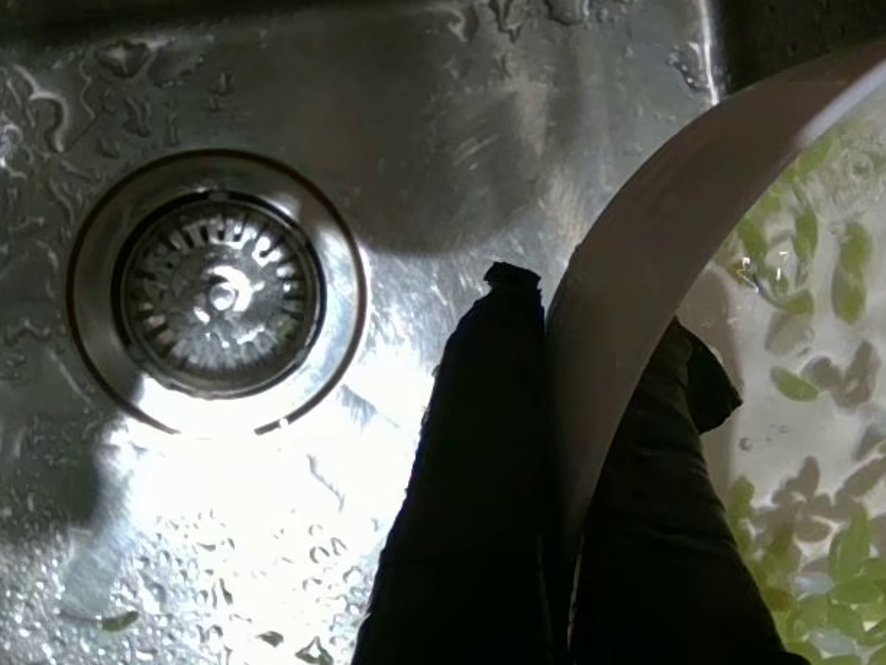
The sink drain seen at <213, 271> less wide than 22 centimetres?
yes
